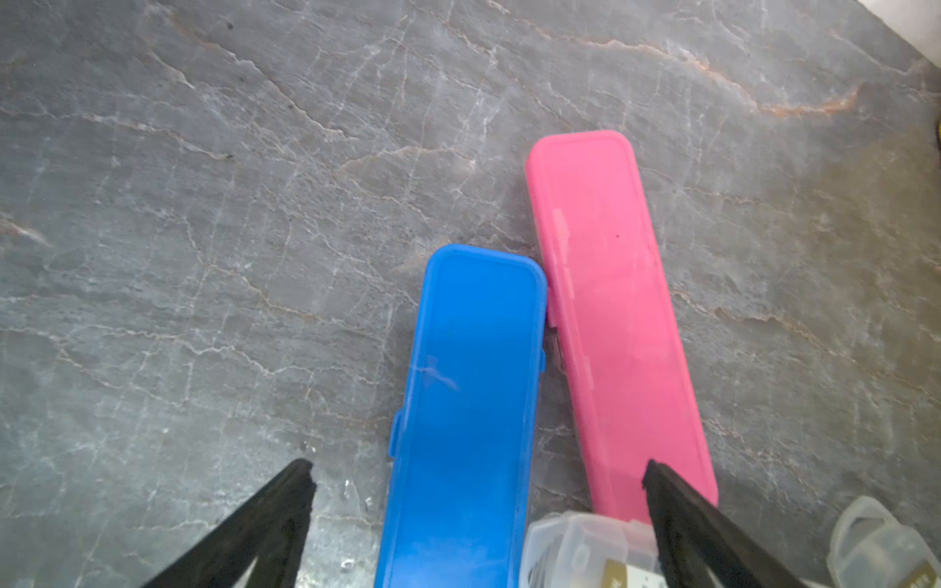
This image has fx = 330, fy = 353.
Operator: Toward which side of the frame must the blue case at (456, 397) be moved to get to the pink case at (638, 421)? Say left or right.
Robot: right
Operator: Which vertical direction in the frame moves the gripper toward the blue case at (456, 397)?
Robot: up
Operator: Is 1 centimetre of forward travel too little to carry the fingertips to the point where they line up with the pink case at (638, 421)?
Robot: yes
